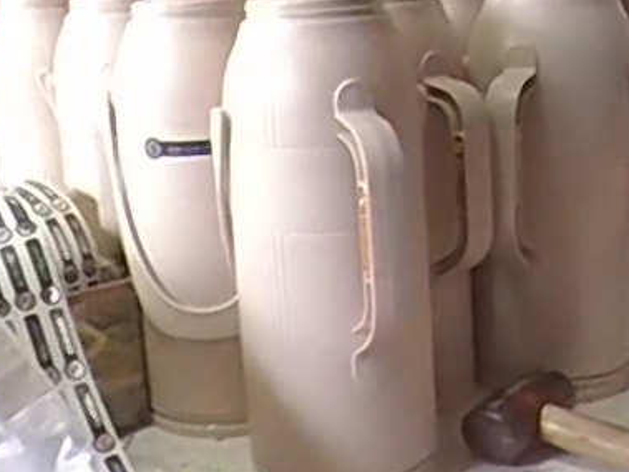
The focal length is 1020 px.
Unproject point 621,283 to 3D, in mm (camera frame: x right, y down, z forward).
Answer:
(255, 39, 853)

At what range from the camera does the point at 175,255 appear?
76.8 centimetres

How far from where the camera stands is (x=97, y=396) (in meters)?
0.751

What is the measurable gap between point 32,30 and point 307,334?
488 mm

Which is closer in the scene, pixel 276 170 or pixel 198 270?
pixel 276 170

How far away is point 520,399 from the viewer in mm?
745

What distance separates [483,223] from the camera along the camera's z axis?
78.0cm

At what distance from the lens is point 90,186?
0.878 metres

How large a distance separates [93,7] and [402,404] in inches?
17.09

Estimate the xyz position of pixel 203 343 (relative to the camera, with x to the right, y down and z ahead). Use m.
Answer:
(-0.086, 0.082, 0.786)

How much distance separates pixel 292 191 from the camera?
25.56 inches

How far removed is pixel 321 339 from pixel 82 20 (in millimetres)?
388

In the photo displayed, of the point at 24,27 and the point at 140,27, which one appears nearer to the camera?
the point at 140,27

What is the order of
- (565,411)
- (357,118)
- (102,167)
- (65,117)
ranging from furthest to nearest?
(65,117)
(102,167)
(565,411)
(357,118)

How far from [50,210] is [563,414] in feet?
1.438

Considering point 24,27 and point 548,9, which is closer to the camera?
point 548,9

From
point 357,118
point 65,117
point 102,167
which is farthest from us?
point 65,117

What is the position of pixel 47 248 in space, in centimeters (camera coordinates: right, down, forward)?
(-21.7, 1.0, 82.7)

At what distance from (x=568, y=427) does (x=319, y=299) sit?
0.216 meters

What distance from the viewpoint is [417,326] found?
684 millimetres

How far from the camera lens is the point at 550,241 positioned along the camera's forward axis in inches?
31.73

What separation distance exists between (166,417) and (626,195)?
1.354 ft

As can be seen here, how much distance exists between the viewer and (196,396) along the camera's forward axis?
81.0cm
